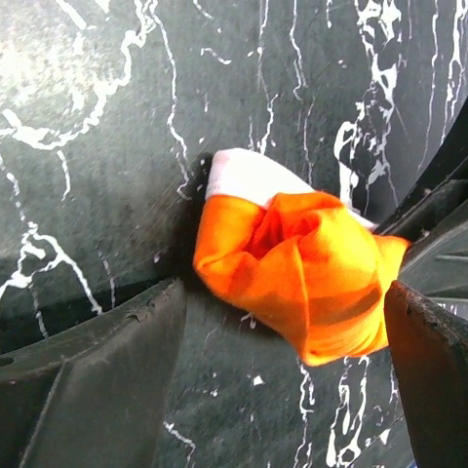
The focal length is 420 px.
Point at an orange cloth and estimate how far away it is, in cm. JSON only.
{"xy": [290, 260], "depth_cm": 13.5}
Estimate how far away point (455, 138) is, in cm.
20.3
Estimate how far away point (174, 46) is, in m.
0.14
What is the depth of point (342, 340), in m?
0.16
